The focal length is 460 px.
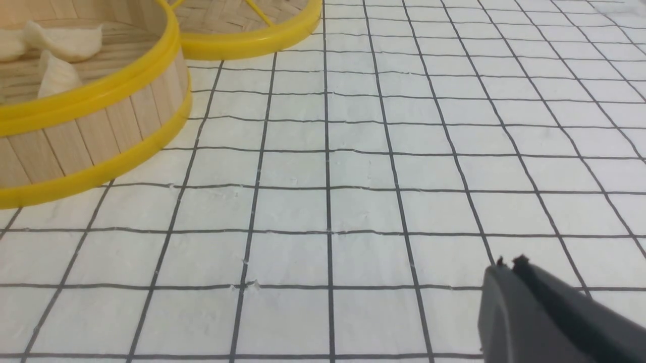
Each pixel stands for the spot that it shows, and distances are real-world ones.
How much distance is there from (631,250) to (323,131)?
22.5 centimetres

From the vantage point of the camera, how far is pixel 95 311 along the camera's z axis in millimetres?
241

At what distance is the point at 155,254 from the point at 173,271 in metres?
0.018

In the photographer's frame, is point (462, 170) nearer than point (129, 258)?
No

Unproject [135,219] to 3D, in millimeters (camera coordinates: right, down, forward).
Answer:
(-125, 18, 290)

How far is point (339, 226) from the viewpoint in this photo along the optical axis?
0.956 feet

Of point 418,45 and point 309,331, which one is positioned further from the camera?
point 418,45

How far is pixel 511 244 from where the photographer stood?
0.935 feet

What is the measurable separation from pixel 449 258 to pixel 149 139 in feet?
0.725

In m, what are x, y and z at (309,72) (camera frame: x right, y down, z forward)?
(-0.022, -0.111, 0.432)

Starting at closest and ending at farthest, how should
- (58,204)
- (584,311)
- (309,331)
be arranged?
(584,311) < (309,331) < (58,204)

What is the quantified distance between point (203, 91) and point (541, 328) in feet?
1.206

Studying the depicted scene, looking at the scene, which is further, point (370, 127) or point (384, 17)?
point (384, 17)

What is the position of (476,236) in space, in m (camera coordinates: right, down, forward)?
(0.091, 0.029, 0.289)

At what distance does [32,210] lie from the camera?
292mm

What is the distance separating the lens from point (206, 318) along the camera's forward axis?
24.0 cm

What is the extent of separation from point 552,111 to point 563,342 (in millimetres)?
361

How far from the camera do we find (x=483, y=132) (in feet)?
1.219

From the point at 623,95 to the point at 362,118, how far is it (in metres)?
0.248

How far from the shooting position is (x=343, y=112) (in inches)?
15.17

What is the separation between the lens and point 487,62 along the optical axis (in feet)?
1.508

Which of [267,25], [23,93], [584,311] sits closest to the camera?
[584,311]

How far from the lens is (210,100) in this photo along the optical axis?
1.280ft
